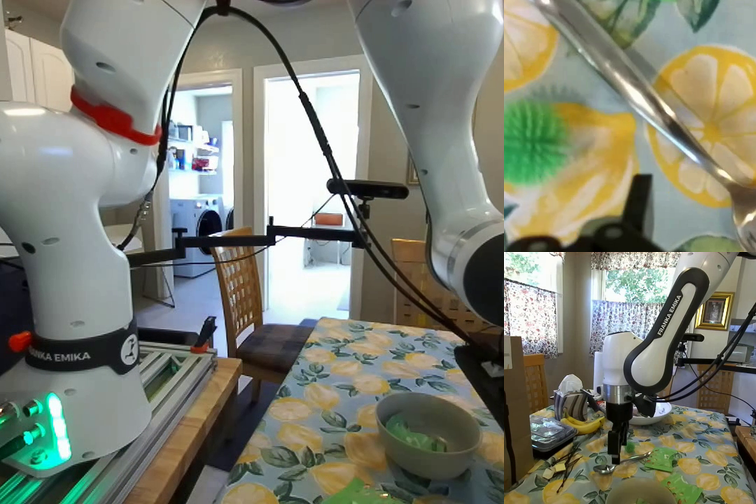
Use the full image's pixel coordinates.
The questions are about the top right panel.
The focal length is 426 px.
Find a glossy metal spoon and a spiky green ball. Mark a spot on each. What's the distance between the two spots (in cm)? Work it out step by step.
Glossy metal spoon: pixel (677, 132), depth ≈ 20.6 cm
Spiky green ball: pixel (524, 141), depth ≈ 21.0 cm
Offset in the image plane ≈ 7.6 cm
Depth offset = 21.0 - 20.6 = 0.4 cm
Straight-line distance = √(offset in the image plane² + depth offset²) = √(7.6² + 0.4²) = 7.6 cm
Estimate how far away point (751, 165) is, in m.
0.22
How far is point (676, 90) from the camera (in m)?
0.21
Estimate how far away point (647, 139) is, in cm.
21.1
